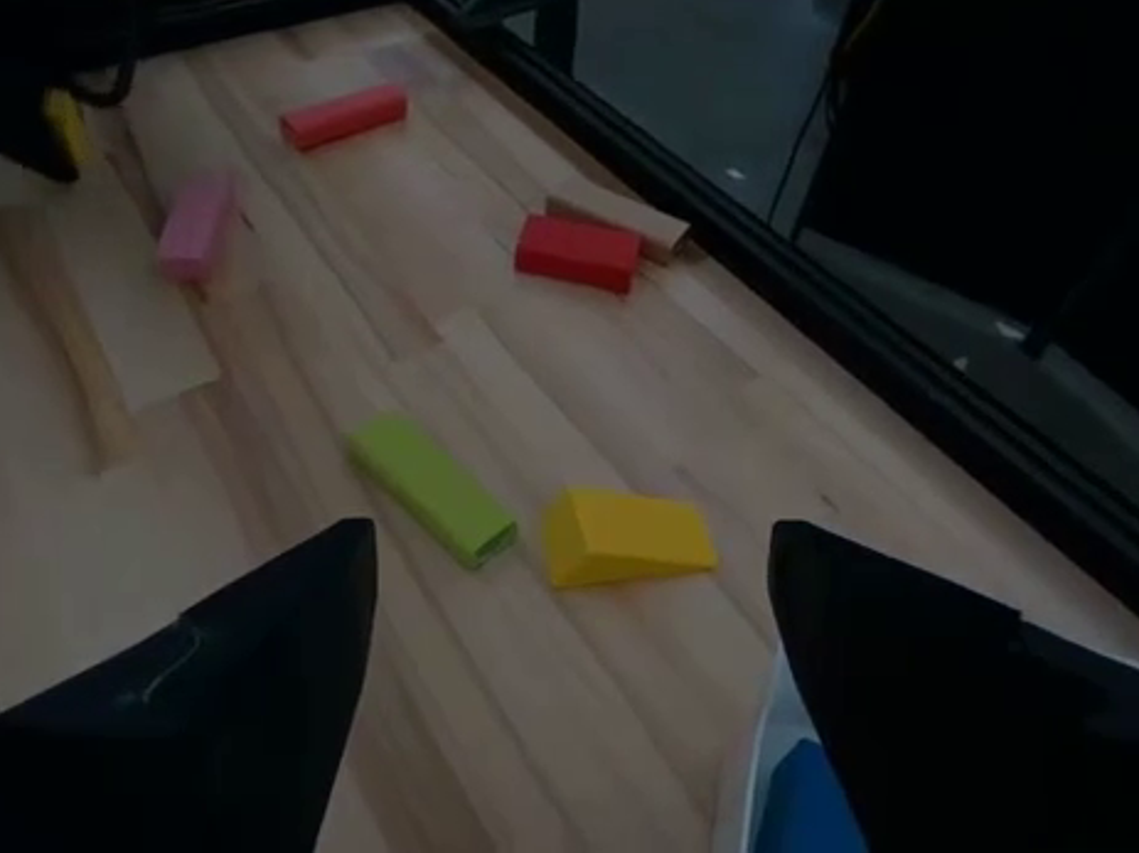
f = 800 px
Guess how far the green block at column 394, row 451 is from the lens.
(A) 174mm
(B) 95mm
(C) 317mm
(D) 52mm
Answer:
C
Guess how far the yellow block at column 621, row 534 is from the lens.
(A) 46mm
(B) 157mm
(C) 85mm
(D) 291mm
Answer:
D
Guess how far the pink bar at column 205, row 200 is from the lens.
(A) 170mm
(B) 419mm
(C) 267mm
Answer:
B
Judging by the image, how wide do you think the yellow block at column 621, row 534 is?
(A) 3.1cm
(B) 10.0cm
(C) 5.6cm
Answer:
A
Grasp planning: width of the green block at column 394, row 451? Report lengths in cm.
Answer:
2.6cm
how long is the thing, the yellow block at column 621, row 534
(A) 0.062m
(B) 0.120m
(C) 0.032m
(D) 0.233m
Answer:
A
